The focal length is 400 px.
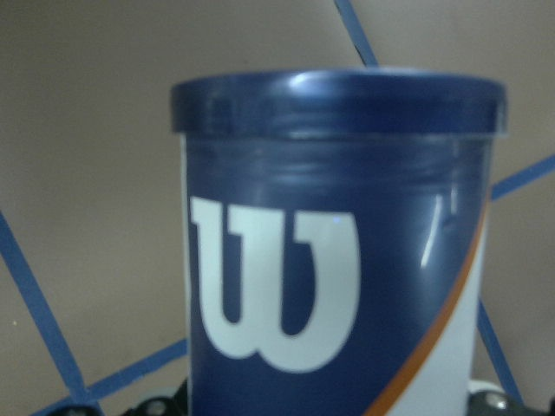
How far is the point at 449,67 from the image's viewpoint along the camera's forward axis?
26.8 cm

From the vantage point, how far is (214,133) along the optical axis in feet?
0.317

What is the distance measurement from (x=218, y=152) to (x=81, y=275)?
0.548 ft

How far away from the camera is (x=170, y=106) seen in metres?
0.232

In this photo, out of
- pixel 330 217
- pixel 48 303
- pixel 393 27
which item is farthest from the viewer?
pixel 393 27

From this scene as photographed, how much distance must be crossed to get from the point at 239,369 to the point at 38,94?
0.206 metres

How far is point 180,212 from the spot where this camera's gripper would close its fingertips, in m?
0.118

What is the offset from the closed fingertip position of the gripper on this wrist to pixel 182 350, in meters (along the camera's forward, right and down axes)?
(0.076, -0.068, 0.026)

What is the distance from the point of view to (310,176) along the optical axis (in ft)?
0.308

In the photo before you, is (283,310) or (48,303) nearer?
(283,310)

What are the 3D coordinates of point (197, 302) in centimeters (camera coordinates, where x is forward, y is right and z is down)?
(11.7, -2.4, 2.8)

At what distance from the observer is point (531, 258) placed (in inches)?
10.98

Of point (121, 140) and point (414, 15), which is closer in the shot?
point (121, 140)

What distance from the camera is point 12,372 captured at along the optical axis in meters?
0.221

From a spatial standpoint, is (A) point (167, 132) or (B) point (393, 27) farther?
(B) point (393, 27)

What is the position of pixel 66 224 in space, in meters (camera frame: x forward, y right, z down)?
(0.227, -0.120, 0.009)

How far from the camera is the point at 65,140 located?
22.8 centimetres

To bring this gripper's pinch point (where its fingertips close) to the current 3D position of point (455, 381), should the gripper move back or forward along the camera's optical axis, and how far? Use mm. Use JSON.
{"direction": "back", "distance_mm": 49}

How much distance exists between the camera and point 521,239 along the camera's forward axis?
27.7cm

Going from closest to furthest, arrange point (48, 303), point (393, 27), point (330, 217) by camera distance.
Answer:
point (330, 217), point (48, 303), point (393, 27)

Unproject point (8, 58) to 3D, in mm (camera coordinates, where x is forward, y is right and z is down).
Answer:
(224, -151, -84)

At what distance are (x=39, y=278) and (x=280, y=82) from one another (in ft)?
0.663

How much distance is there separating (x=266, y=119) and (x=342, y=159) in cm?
1.9

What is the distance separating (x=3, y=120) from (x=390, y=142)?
22.6 cm

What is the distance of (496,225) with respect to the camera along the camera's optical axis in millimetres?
274

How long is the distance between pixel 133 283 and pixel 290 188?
0.171 meters

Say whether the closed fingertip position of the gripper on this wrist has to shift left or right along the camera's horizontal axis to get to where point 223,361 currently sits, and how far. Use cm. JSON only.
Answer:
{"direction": "left", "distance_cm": 2.6}
